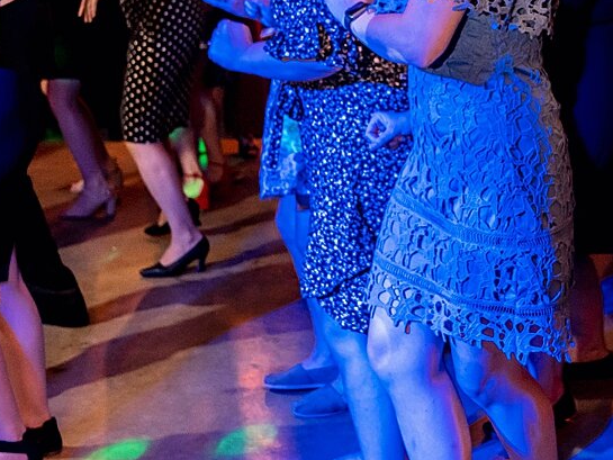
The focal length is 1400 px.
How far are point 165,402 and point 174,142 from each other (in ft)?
8.10

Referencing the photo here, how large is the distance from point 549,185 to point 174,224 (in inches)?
108

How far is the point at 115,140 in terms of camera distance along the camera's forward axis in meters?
7.52

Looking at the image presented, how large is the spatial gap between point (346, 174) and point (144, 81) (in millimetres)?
2263

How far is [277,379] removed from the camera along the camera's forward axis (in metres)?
3.80

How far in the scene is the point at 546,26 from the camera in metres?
2.22

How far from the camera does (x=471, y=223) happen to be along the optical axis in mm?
2242

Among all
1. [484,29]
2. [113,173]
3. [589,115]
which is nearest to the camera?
[484,29]

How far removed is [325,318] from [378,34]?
887 millimetres

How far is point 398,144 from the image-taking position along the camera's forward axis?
8.57 feet

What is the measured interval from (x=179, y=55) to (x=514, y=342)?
9.57 feet

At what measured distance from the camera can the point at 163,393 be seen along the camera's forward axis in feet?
12.5

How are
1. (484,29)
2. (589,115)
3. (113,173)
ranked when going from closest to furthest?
(484,29), (589,115), (113,173)

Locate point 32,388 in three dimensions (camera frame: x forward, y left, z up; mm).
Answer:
(3339, 635, -366)

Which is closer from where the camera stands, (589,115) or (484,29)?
(484,29)

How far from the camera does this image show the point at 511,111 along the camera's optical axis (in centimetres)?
221

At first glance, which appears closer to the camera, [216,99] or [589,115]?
[589,115]

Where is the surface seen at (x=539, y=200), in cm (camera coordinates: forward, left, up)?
(225, -38, 5)

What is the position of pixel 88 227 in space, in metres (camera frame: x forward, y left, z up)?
(5.62, 0.86, 0.01)

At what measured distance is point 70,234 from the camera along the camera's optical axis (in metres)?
5.54

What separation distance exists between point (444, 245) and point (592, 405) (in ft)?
4.91

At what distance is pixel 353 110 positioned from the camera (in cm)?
271
